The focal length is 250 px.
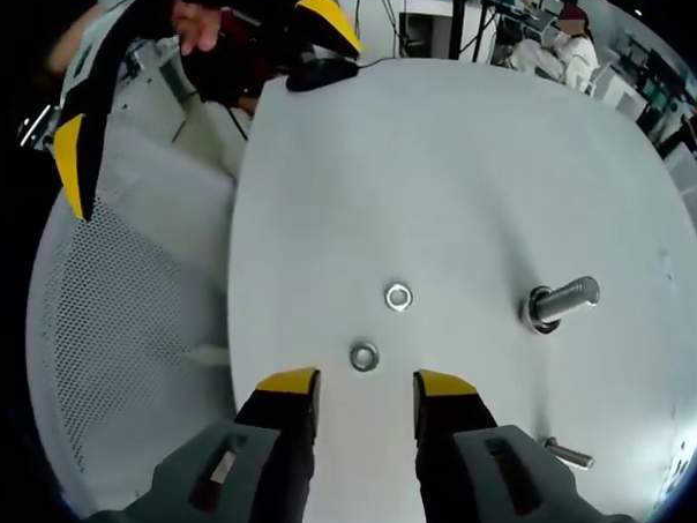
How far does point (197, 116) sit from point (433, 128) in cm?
260.0

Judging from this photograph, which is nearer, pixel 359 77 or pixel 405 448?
pixel 405 448

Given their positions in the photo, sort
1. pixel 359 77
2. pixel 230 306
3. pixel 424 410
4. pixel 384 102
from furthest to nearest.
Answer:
pixel 359 77, pixel 384 102, pixel 230 306, pixel 424 410

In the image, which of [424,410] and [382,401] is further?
[382,401]

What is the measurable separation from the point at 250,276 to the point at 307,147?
5.59 inches

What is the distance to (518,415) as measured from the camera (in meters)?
0.116

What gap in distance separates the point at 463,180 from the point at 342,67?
0.251 metres

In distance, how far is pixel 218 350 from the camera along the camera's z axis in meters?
0.166

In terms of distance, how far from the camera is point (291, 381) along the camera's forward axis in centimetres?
8.8

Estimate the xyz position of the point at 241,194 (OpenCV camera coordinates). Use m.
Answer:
(-0.105, -0.066, 0.219)

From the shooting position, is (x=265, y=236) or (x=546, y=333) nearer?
(x=546, y=333)

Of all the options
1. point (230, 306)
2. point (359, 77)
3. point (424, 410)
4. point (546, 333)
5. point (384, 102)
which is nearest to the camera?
point (424, 410)

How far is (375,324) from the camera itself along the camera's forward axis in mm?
157

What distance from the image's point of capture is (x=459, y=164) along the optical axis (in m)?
0.201

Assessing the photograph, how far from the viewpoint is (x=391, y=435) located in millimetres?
127

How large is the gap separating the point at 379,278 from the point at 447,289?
0.159 feet

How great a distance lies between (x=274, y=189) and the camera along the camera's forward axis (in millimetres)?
214

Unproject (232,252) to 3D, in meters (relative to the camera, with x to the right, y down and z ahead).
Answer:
(-0.099, -0.008, 0.195)

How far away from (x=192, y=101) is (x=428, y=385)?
10.999 ft

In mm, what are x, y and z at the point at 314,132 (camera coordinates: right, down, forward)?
(-38, -141, 240)

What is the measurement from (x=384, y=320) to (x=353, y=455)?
9.6 cm

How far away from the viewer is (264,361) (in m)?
0.156

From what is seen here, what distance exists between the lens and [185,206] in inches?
7.24
